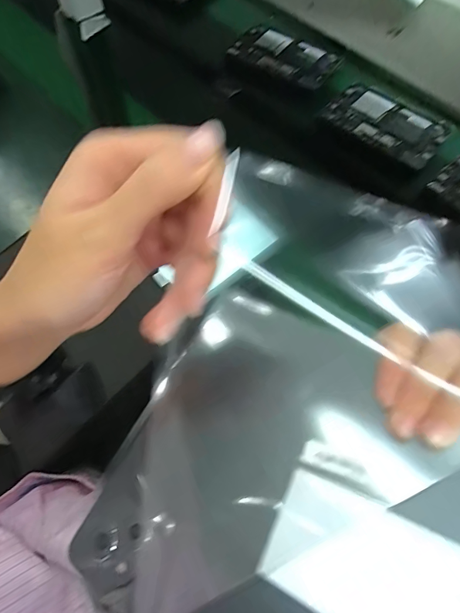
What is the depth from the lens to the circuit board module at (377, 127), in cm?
86.8
